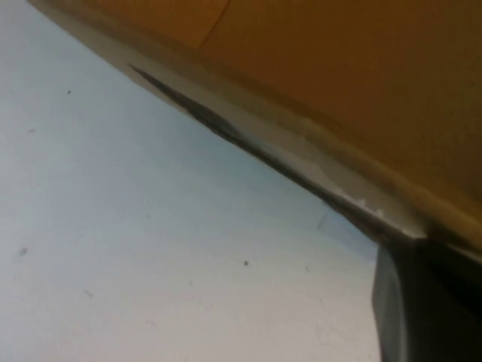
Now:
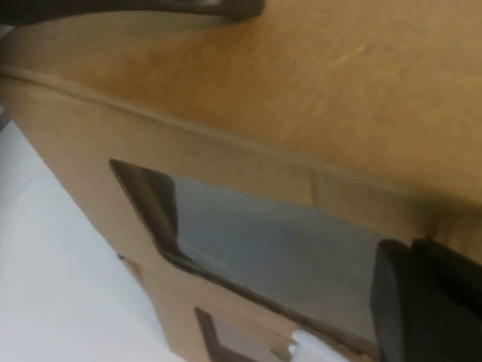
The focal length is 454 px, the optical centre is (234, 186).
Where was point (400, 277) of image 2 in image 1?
on the gripper
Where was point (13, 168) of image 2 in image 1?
out of view
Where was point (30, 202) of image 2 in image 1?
out of view
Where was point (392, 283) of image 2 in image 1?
on the gripper
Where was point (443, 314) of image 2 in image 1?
on the gripper
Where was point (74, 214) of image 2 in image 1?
out of view
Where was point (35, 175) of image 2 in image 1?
out of view
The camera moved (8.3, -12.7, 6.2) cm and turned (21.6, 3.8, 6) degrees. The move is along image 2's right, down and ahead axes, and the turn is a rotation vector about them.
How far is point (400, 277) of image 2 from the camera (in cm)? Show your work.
Match in image 1: it moves with the camera, so can't triangulate
Depth by eye ≈ 9.1 cm
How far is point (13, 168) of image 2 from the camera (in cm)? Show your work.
Match in image 1: out of view, so can't triangulate
Depth by eye ≈ 59.9 cm
